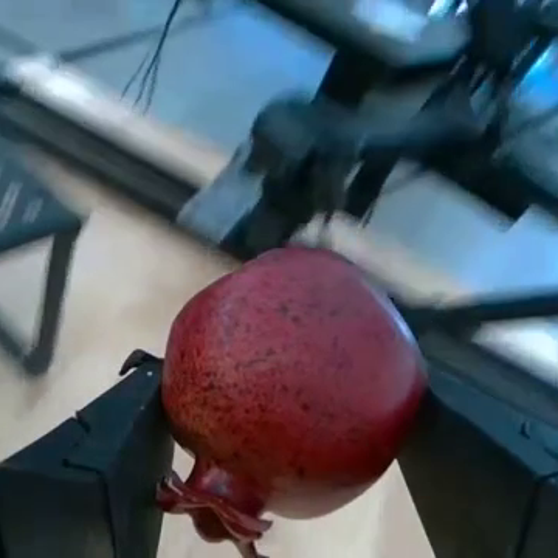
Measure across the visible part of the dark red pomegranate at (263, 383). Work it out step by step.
True span ≈ 4.4 cm
Edges: (203, 290), (342, 506)
Span in the image = sqrt((342 - 203)^2 + (506 - 290)^2) = 257 px
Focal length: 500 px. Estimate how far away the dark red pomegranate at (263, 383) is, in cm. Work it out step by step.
Depth = focal length * true span / span in the image = 500 * 4.4 / 257 = 8.6 cm
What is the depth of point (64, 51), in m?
2.613
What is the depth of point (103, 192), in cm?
49.0
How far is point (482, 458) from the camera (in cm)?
7.1
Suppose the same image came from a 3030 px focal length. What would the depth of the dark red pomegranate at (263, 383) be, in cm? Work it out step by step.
Depth = focal length * true span / span in the image = 3030 * 4.4 / 257 = 51.9 cm
